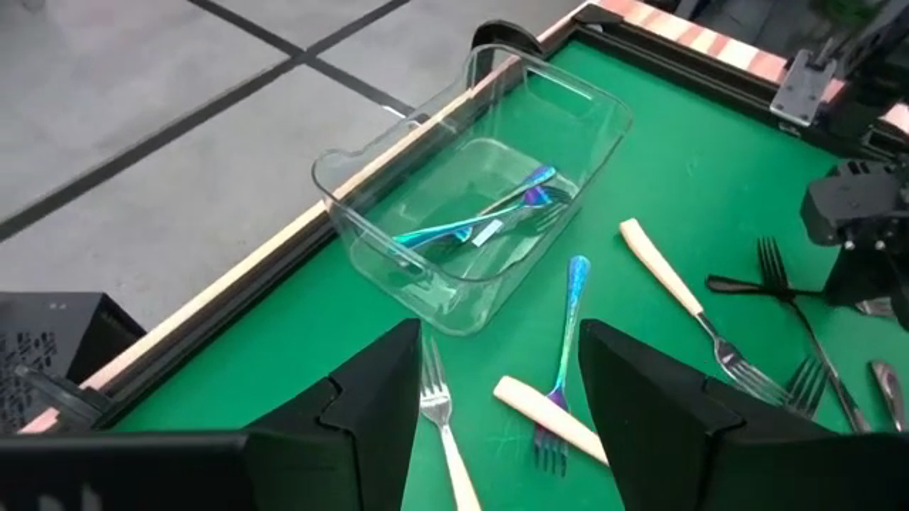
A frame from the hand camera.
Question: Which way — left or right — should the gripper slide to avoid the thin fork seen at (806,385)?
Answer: left

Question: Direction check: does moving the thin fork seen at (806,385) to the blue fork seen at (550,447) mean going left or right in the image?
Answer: left

